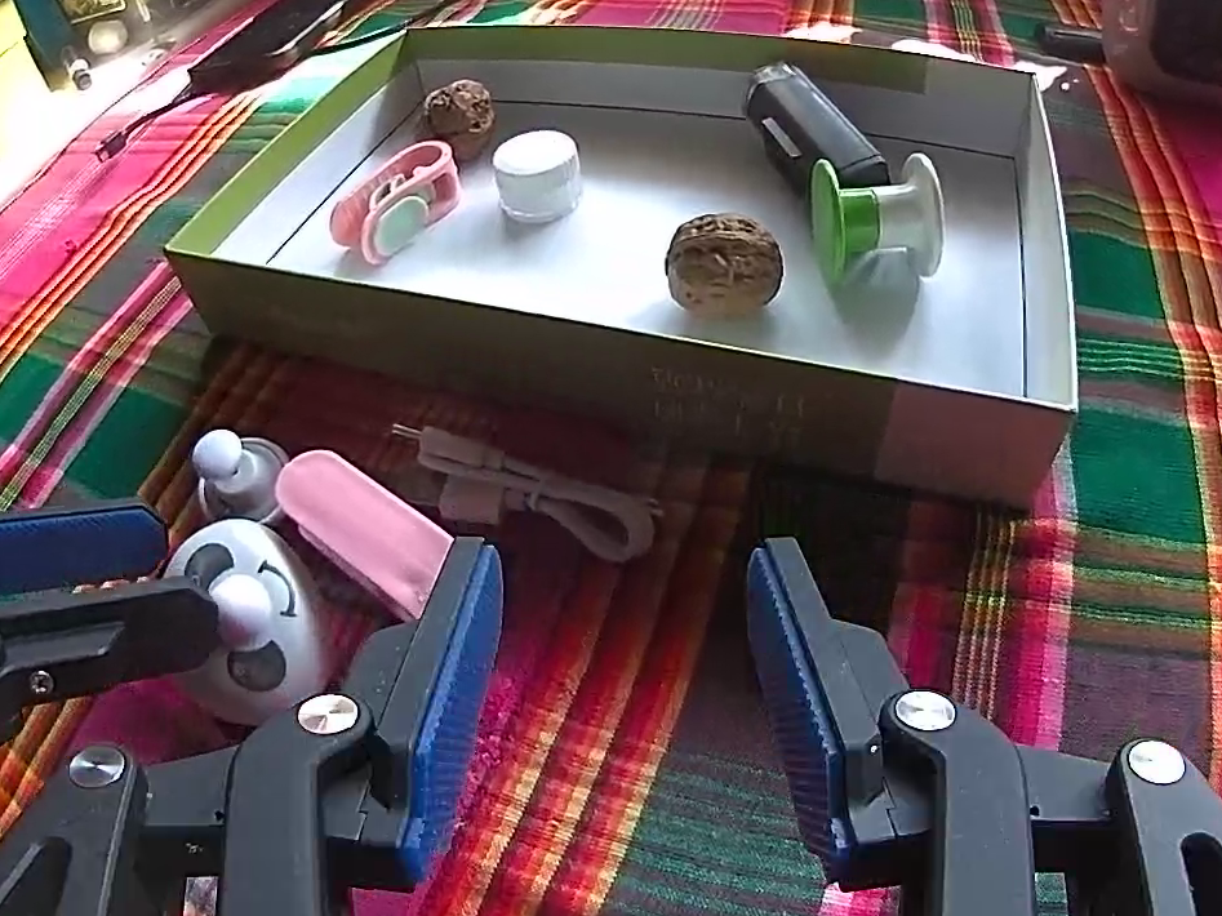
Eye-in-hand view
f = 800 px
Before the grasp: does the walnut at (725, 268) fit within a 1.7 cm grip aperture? No
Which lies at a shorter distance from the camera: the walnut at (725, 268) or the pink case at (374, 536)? pink case
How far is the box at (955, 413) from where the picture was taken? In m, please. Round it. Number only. 0.14
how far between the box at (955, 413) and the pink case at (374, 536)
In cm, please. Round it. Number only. 12
